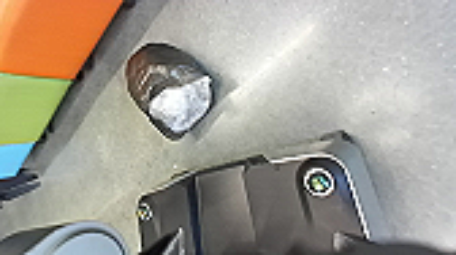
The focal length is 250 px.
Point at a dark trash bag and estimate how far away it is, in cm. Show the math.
Position in the image: (169, 80)
Edges: (135, 54), (199, 117)
Size in the image = √((199 - 135)² + (117 - 54)²) = 90 px
True size ≈ 32.3 cm
Depth = focal length · true size / size in the image = 250 · 32.3 / 90 = 89.7 cm
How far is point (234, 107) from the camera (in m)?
0.90
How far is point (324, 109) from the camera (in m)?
0.75
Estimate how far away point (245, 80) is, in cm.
87.5
